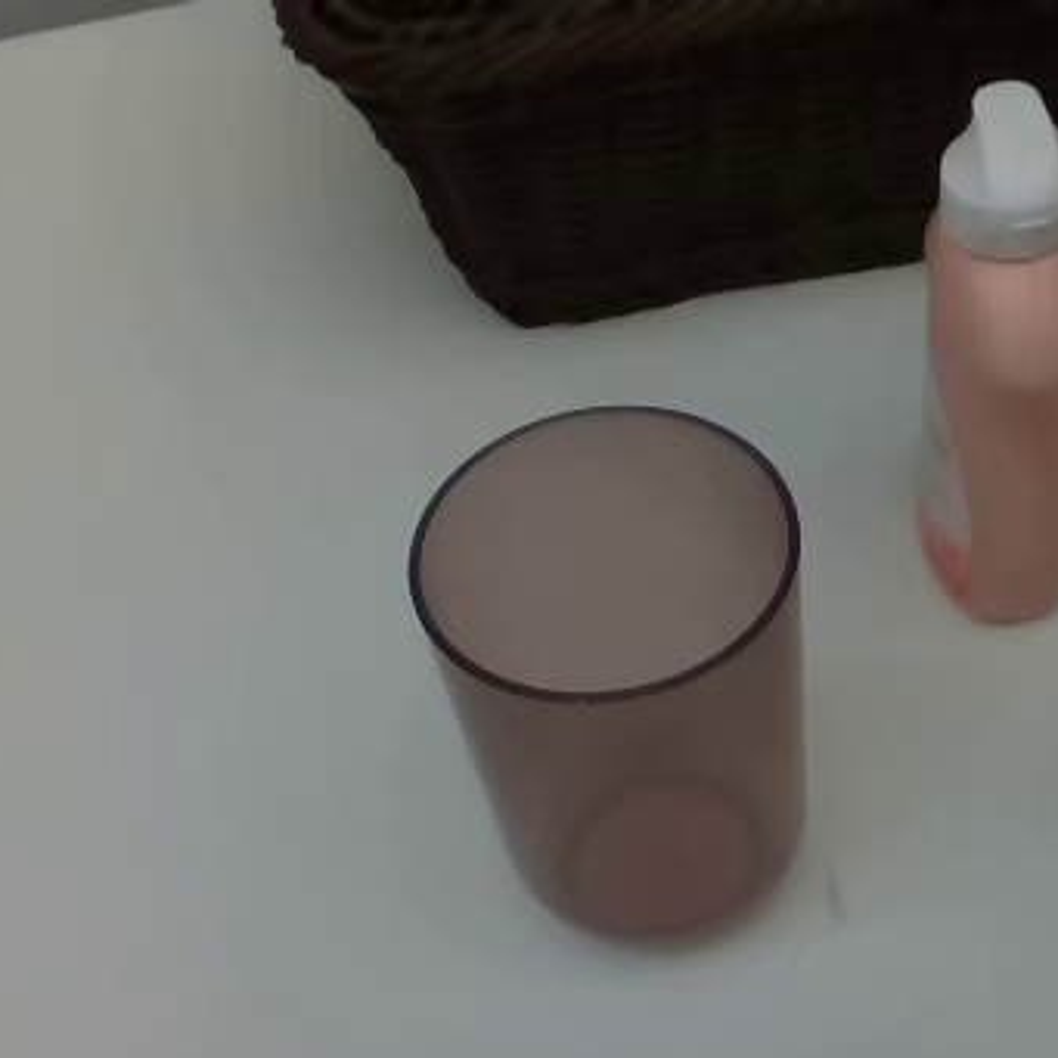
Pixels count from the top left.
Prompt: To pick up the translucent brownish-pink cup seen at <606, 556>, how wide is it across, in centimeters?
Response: 6.6

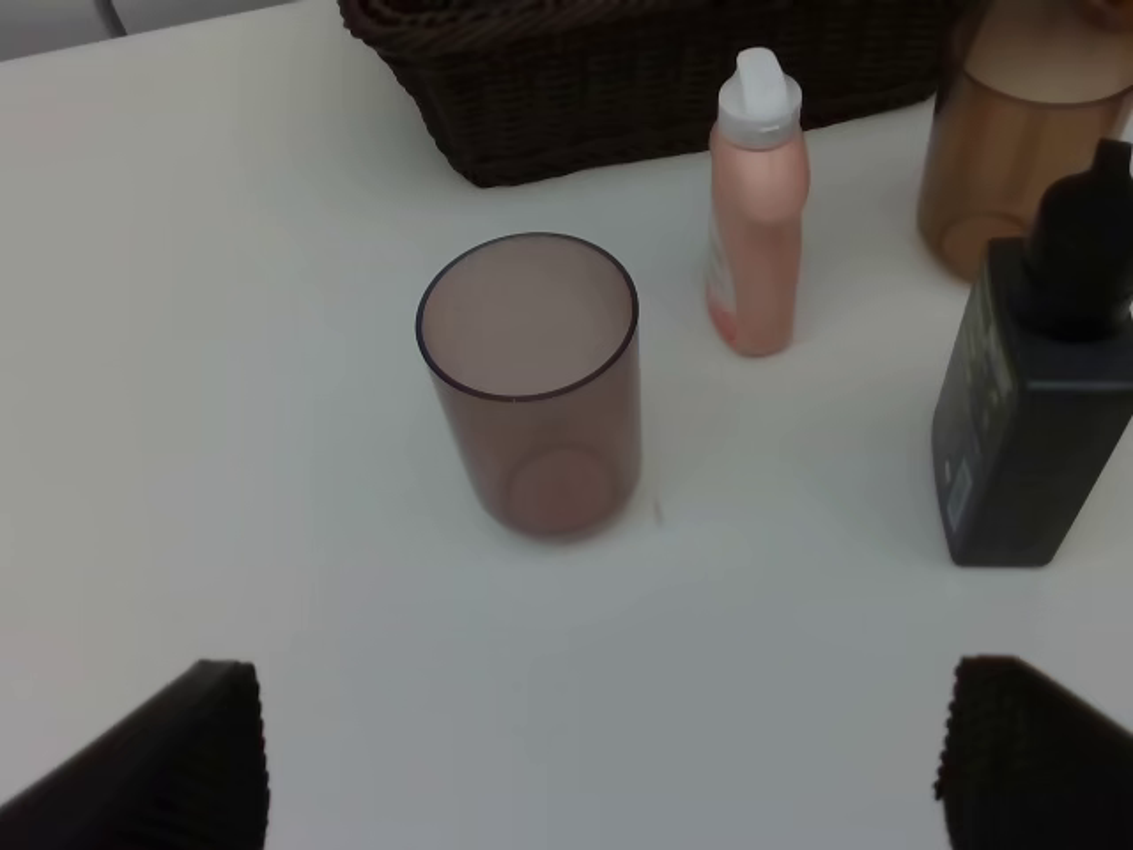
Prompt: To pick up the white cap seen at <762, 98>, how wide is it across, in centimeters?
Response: 2.7

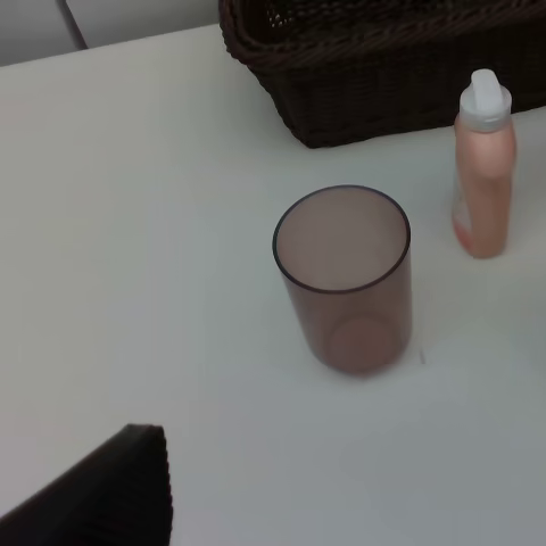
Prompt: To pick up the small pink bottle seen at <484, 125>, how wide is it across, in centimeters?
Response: 3.2

